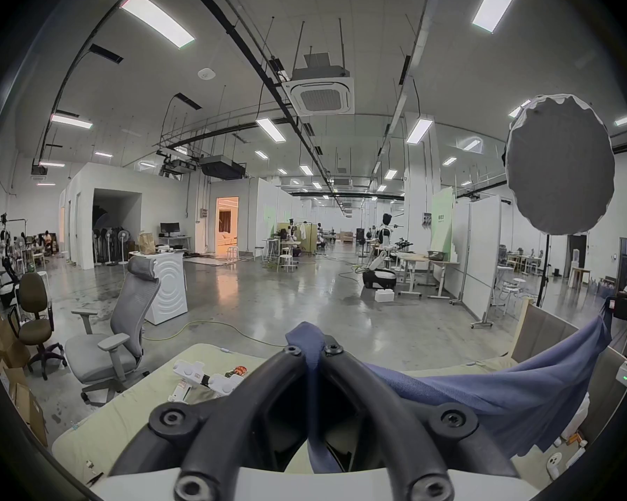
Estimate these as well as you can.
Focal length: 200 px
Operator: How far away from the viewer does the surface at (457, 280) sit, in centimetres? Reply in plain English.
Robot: From the viewpoint of this photo, the surface at (457, 280) is 304.0 centimetres away.
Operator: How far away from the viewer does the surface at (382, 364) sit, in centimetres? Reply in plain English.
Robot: From the viewpoint of this photo, the surface at (382, 364) is 155.6 centimetres away.
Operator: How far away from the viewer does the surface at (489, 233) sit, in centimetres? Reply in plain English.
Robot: From the viewpoint of this photo, the surface at (489, 233) is 205.6 centimetres away.
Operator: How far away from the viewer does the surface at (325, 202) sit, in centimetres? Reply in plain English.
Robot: From the viewpoint of this photo, the surface at (325, 202) is 771.6 centimetres away.
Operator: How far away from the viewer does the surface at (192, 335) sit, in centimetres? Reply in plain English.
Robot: From the viewpoint of this photo, the surface at (192, 335) is 180.0 centimetres away.
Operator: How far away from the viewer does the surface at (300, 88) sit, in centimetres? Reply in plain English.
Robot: From the viewpoint of this photo, the surface at (300, 88) is 230.5 centimetres away.
